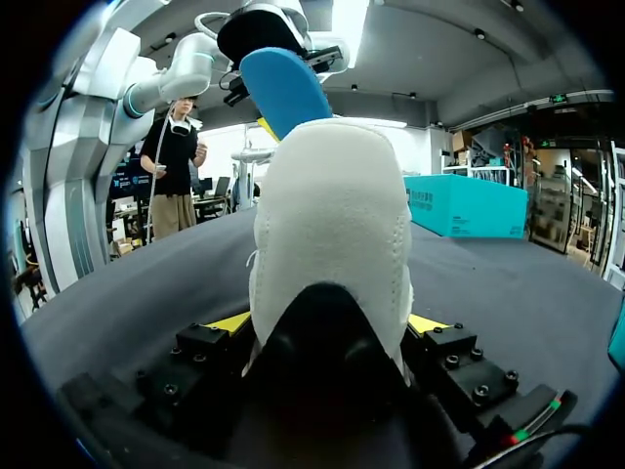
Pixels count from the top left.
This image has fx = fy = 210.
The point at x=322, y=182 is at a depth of 6.9 centimeters.
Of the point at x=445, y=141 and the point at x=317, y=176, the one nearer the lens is the point at x=317, y=176.
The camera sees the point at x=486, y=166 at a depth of 264.2 centimeters.
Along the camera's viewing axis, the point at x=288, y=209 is 7.0 centimeters out.
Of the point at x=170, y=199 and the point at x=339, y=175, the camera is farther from the point at x=170, y=199.
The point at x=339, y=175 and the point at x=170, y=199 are 151.7 centimeters apart.
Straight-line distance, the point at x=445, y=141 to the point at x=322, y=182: 584.9 centimeters.
